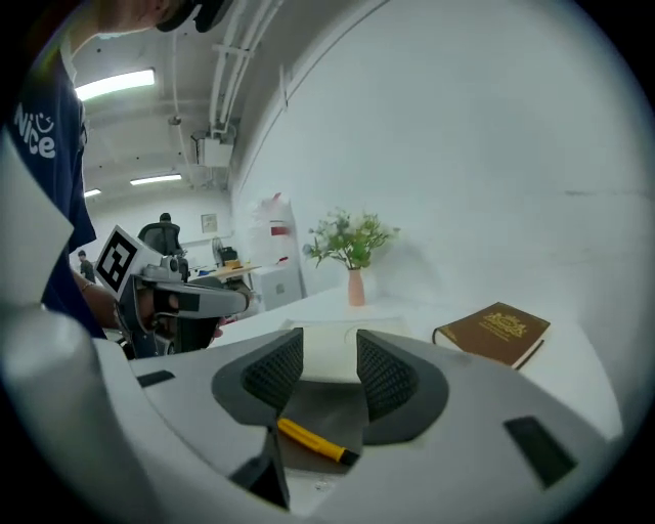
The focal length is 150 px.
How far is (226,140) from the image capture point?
2.289 m

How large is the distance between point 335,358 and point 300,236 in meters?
0.943

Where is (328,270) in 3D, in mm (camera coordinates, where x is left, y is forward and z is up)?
(4, 878, -79)

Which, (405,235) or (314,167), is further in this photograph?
(314,167)

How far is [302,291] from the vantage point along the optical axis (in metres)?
1.161

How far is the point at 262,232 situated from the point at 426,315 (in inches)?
41.05

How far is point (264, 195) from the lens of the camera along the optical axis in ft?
5.149

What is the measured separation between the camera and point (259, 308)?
110.2 cm

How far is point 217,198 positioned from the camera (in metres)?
4.025

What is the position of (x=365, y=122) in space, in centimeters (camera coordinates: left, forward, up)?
(-15.2, 50.4, 55.0)

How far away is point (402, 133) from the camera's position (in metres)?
0.410

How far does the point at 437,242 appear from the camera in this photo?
1.341 ft

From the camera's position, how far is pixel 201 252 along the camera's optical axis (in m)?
3.826

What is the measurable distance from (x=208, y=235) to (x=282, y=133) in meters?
4.346

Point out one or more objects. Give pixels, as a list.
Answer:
- screwdriver (314,441)

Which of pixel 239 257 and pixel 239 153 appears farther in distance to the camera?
pixel 239 257

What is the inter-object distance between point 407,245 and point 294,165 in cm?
95.2
